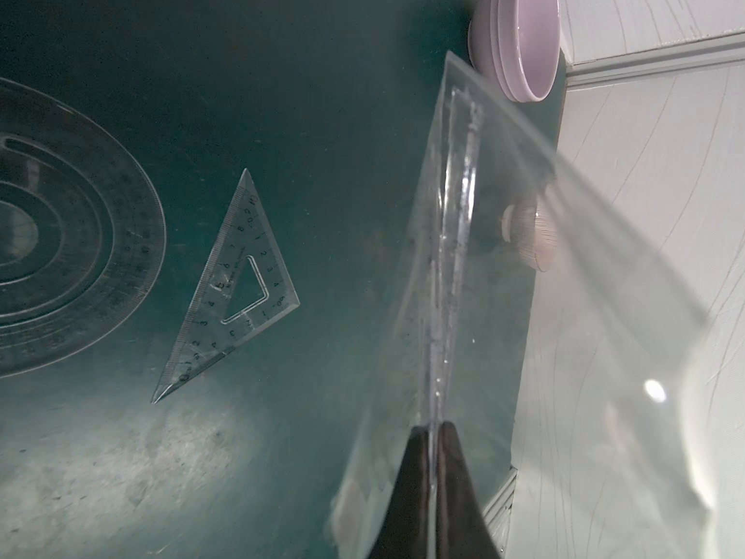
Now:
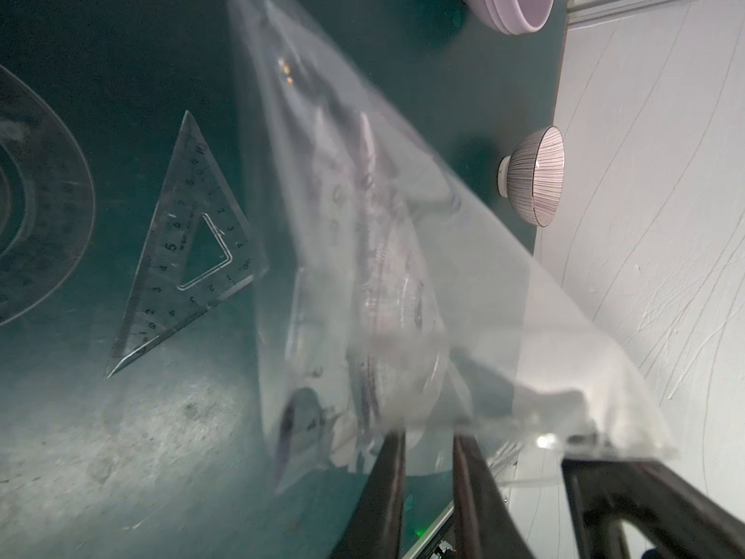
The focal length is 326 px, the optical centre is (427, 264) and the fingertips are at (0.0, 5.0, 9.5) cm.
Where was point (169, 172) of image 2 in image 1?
[226, 220]
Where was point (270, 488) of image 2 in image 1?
[281, 522]
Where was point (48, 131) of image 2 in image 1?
[138, 186]
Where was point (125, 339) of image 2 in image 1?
[173, 368]
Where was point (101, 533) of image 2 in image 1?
[129, 555]
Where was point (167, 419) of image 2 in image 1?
[197, 445]
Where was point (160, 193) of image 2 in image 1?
[216, 238]
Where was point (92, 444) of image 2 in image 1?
[133, 466]
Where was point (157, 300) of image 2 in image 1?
[203, 333]
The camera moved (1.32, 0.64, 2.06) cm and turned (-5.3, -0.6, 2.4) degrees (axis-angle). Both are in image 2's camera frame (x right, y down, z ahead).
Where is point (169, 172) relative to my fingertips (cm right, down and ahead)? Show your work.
Same point in image 1: (226, 220)
Lens distortion: small
Corrected for the turn = (226, 220) rotated by (5.3, 0.6, -2.4) degrees = (225, 198)
Disparity in x = 225 - 169 = 56 px
Pixels from centre = 225 - 427 = -202 px
Depth = (focal length × move right - pixels from centre × move ahead) / disparity = (326 × 1.32 - (-202) × 2.06) / 56 = (430.32 - (-416.12)) / 56 = 846.44 / 56 = 15.1 cm
Right of the camera ≈ -12.0 cm
Down from the camera ≈ -4.0 cm
Offset = (right, down, depth) - fingertips = (-12.0, -4.0, 15.1) - (0.0, 5.0, 9.5) = (-12.0, -9.0, 5.6) cm
Between the fingers? no
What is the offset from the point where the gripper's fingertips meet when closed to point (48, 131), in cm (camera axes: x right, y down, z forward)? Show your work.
Same point in image 1: (138, 186)
Lens distortion: small
Corrected for the turn = (138, 186) rotated by (5.3, 0.6, -2.4) degrees = (133, 167)
Disparity in x = 133 - 48 = 85 px
Pixels from centre = 133 - 427 = -294 px
Depth = (focal length × move right - pixels from centre × move ahead) / disparity = (326 × 1.32 - (-294) × 2.06) / 85 = (430.32 - (-605.64)) / 85 = 1035.96 / 85 = 12.2 cm
Right of the camera ≈ -14.3 cm
Down from the camera ≈ -4.7 cm
Offset = (right, down, depth) - fingertips = (-14.3, -4.7, 12.2) - (0.0, 5.0, 9.5) = (-14.3, -9.7, 2.7) cm
Between the fingers? no
